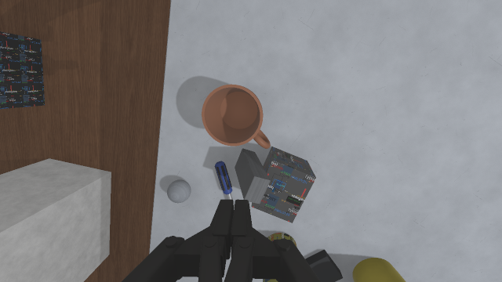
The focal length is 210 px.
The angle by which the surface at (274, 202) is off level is 0°.
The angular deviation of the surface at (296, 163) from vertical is 0°.
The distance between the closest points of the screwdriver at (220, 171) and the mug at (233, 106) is 2.4 inches.
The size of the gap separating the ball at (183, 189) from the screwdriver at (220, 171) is 2.2 inches.
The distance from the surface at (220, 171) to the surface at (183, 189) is 3.0 inches.
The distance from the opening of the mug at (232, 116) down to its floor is 2.8 inches.
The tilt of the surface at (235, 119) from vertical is 90°.
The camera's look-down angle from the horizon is 75°.
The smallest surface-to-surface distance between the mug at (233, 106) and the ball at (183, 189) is 5.0 inches.
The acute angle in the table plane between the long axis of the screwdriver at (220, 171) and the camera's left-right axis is 76°.
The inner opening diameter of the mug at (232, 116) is 3.1 inches.
